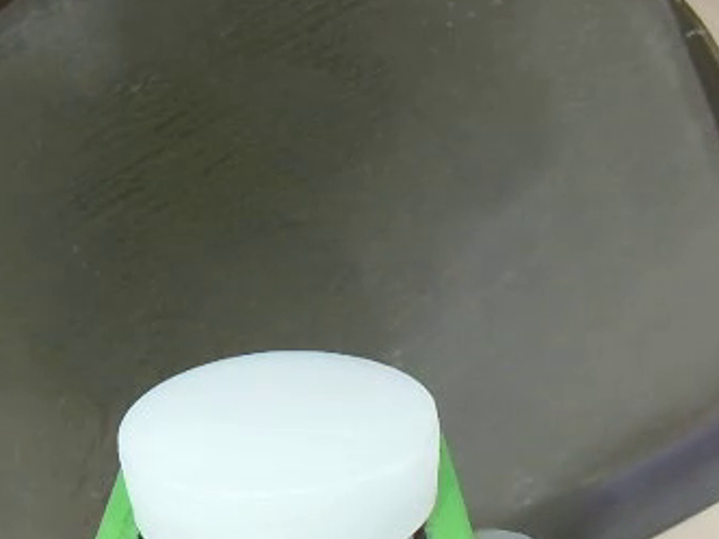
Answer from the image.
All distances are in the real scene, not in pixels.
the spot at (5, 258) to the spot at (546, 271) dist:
16.9 cm.
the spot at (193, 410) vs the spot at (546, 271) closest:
The spot at (193, 410).
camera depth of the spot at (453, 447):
27.6 cm.
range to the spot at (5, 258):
22.4 cm.
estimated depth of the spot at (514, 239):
23.9 cm.
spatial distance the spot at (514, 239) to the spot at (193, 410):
14.0 cm.
